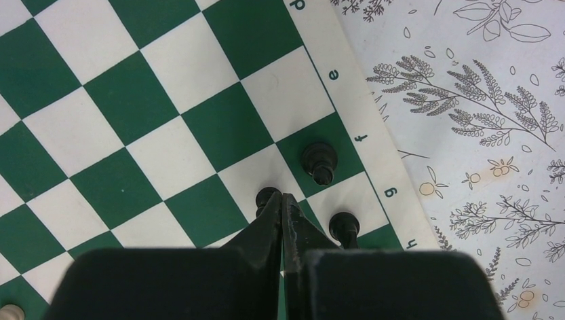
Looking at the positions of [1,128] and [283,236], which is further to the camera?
[1,128]

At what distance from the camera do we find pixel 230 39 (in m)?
0.15

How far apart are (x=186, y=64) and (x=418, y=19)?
118mm

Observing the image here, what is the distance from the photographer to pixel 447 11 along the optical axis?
0.14m

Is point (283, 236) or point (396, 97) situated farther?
point (396, 97)

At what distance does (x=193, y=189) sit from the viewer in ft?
0.55

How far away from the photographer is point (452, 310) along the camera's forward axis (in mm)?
29

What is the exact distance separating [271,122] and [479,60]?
4.39 inches

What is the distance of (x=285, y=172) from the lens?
165 millimetres

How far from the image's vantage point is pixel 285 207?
117mm

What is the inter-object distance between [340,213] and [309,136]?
49 millimetres

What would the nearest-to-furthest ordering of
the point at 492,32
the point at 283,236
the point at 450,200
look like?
the point at 283,236 < the point at 492,32 < the point at 450,200

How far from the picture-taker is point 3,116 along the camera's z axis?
0.517 feet

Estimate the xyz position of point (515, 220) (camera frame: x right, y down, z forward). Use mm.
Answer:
(140, 36, 173)

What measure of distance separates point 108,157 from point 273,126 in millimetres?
94

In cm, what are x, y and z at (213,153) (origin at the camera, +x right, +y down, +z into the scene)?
(-3.8, -0.4, 16.2)

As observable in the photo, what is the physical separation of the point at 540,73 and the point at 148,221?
23.0 centimetres

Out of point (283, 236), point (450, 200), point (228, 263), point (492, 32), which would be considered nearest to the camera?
point (228, 263)

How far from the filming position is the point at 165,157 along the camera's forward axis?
16.3cm

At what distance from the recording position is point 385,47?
5.79 inches

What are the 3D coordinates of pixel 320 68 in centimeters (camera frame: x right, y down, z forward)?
(1.9, -4.6, 14.9)

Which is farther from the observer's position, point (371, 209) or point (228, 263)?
point (371, 209)

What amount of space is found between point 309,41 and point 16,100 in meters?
0.16
